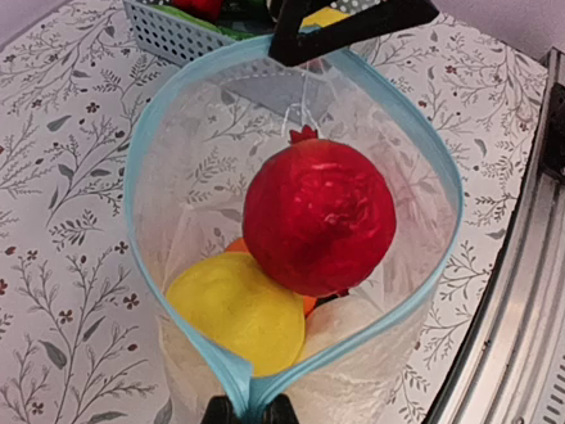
Operator: From the camera's point of view, which is nearer: pixel (290,305) or pixel (80,419)?
Robot: Pixel (290,305).
Operator: From the camera's point of view, which is nearer: pixel (358,86) or pixel (507,419)?
Robot: Pixel (358,86).
Operator: From the camera's point of view, which is nearer: pixel (286,410) or pixel (500,243)?
Robot: Pixel (286,410).
Operator: Camera-to-pixel (254,328) range? A rough figure will do.
Robot: 19 centimeters.
